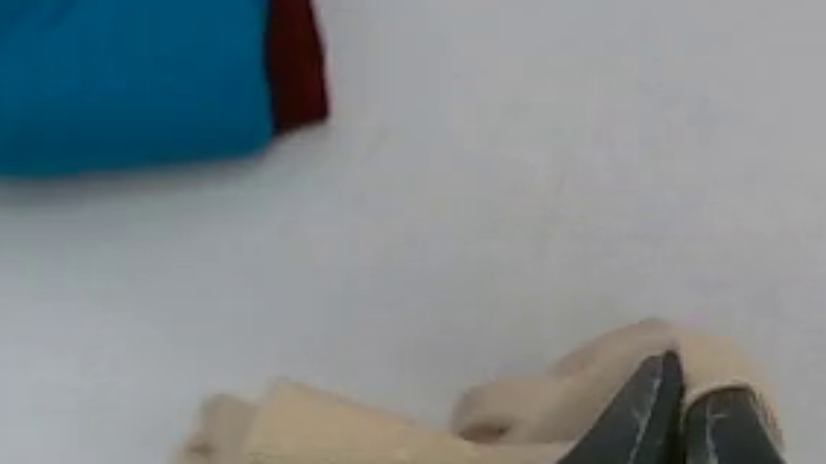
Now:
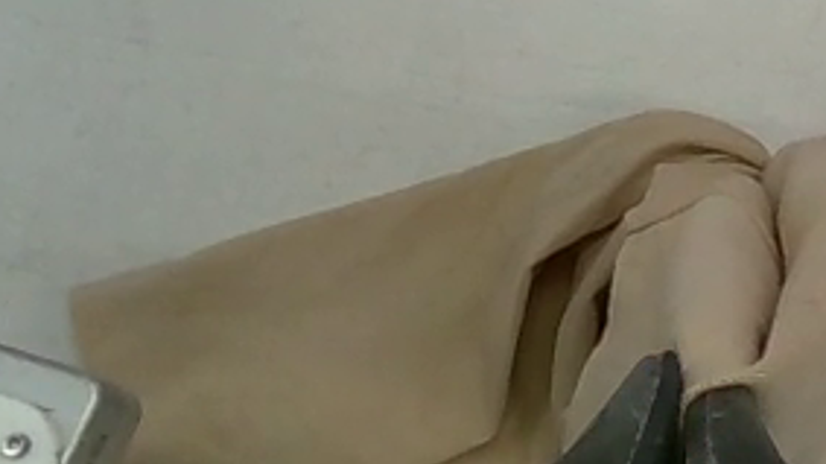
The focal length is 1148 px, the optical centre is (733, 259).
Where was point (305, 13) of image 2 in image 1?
out of view
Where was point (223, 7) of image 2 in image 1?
out of view
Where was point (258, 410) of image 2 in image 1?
out of view
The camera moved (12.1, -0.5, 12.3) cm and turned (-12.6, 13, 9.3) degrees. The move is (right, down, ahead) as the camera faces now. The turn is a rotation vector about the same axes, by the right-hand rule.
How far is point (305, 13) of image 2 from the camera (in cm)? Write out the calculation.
Match in image 1: out of view, so can't triangulate
Depth ≈ 47.7 cm
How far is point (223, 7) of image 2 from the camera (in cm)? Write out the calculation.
Match in image 1: out of view, so can't triangulate
Depth ≈ 47.2 cm
